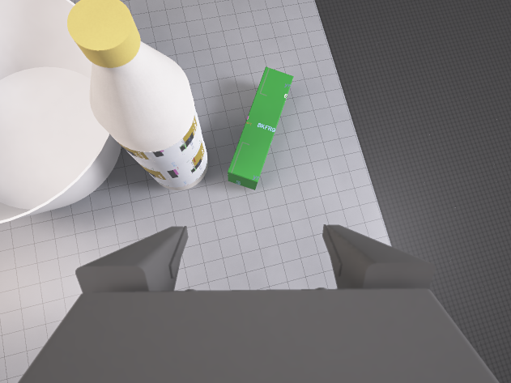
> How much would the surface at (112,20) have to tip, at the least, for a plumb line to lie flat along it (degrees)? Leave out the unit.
90
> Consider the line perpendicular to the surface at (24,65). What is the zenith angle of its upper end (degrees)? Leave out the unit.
70
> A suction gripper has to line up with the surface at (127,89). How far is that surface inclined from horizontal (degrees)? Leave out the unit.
63
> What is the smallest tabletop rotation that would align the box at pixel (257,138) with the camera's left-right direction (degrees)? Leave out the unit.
72
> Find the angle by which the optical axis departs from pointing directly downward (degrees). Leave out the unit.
14
